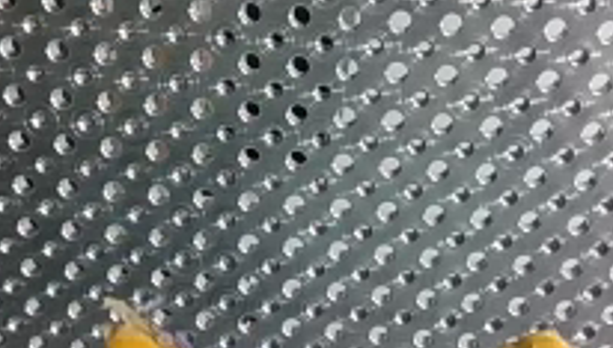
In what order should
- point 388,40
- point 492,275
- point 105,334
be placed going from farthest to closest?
1. point 105,334
2. point 492,275
3. point 388,40

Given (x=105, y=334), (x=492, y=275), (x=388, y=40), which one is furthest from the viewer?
(x=105, y=334)

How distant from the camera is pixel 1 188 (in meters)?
0.388

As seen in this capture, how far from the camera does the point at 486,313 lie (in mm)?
381

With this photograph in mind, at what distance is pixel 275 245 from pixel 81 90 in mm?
102

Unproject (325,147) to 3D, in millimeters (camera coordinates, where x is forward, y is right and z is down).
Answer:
(367, 8, -11)

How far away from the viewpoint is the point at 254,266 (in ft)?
1.267

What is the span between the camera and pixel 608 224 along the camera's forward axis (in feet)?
1.193

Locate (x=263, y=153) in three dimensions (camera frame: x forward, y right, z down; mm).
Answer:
(371, -18, -9)

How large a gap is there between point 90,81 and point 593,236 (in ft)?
0.708

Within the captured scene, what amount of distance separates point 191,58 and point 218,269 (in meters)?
0.092

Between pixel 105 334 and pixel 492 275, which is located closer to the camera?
pixel 492 275

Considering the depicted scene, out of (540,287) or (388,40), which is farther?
(540,287)

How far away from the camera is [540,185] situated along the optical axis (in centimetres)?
36.2

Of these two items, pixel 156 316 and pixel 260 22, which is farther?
pixel 156 316

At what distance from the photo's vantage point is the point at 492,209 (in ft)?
1.206

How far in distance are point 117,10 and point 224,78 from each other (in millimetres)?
49

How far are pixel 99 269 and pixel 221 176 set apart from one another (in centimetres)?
7.1

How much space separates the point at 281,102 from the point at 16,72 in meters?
0.109

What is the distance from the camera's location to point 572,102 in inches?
13.93

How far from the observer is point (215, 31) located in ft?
1.175

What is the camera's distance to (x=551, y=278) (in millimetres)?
373

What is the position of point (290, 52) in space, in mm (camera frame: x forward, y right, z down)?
(357, -6, -48)
